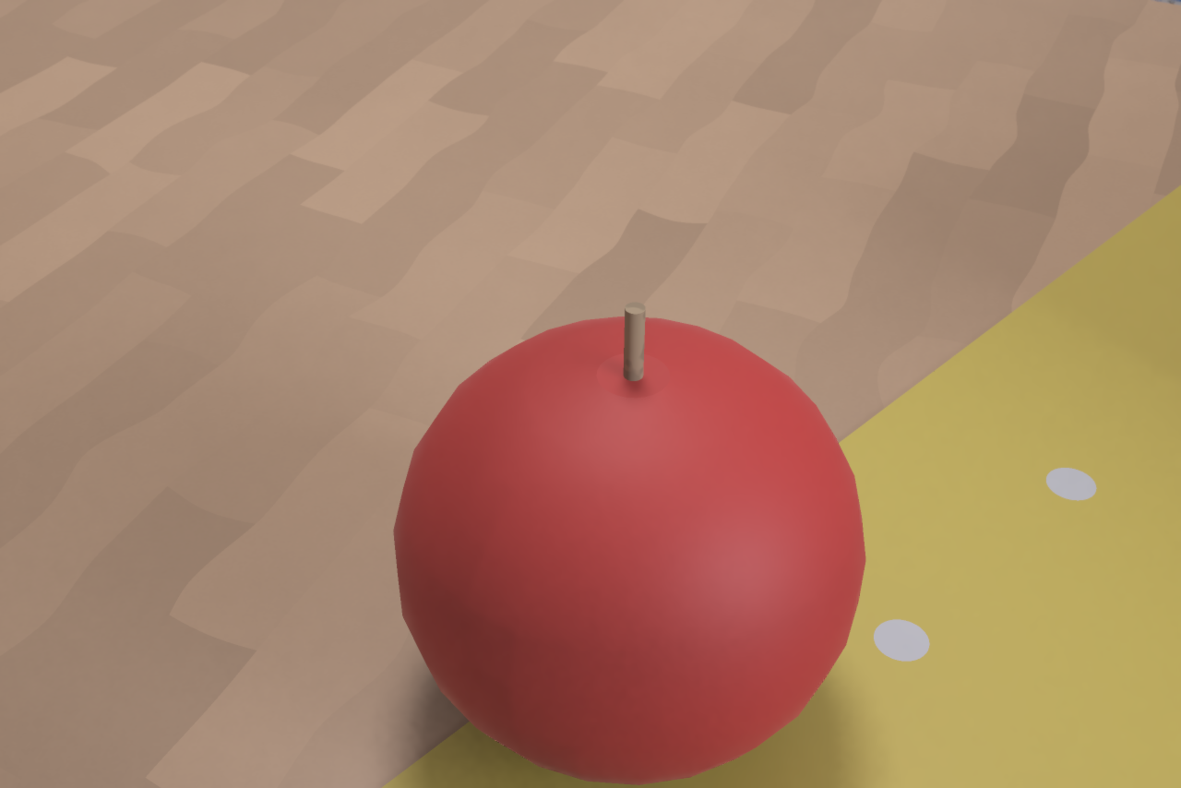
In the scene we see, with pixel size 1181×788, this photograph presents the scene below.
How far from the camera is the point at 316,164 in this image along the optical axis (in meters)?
0.336

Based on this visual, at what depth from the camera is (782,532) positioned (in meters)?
0.167

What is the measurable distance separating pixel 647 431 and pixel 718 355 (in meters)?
0.019

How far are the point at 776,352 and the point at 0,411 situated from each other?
148mm

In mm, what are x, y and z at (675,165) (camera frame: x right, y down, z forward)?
(20, -55, 336)

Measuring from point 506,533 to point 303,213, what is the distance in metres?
0.172

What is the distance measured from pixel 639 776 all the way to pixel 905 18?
28.8cm

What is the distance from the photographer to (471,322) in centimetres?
28.5

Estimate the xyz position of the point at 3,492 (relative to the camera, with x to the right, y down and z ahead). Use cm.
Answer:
(-10.3, 1.7, 24.5)

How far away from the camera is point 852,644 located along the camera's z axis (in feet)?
0.714

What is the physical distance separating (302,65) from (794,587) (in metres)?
0.259

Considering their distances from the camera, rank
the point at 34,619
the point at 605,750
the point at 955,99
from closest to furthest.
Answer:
1. the point at 605,750
2. the point at 34,619
3. the point at 955,99

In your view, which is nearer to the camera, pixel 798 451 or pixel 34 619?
pixel 798 451

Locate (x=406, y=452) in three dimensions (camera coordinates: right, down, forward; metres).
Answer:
(-0.033, 0.011, 0.253)

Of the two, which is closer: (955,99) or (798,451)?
(798,451)

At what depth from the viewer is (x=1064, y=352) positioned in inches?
10.92

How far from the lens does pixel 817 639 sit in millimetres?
173

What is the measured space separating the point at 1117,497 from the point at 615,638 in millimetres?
121

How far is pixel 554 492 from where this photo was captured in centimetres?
16.5

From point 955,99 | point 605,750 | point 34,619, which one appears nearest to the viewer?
point 605,750

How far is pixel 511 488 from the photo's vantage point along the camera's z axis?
0.547 feet

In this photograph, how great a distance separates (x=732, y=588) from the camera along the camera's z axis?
6.44 inches

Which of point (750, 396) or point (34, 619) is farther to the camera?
point (34, 619)
